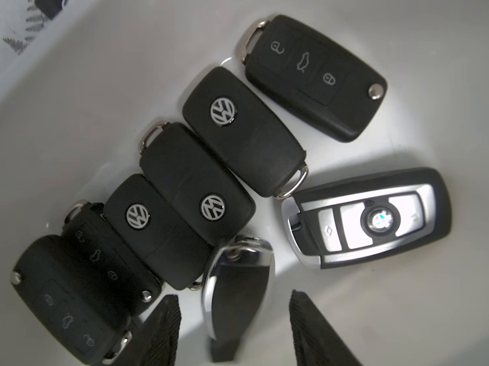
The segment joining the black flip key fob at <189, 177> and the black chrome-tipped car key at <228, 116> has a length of 3 centimetres.
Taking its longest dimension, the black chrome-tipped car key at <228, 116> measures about 7 centimetres.
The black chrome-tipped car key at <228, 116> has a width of 3 centimetres.
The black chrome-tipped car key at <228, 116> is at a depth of 11 centimetres.
